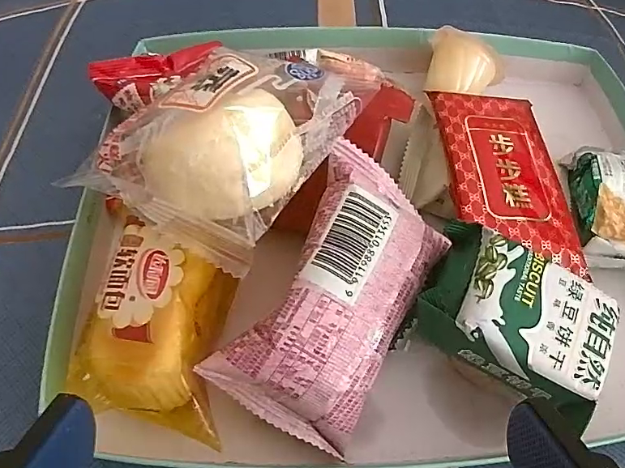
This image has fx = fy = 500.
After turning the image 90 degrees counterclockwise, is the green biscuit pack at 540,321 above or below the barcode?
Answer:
above
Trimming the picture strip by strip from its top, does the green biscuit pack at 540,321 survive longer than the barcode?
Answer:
yes
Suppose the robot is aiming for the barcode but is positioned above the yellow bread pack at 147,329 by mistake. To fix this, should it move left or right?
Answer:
right
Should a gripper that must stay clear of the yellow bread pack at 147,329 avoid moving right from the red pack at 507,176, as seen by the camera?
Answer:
no
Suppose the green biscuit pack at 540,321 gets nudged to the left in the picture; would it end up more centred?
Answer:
yes
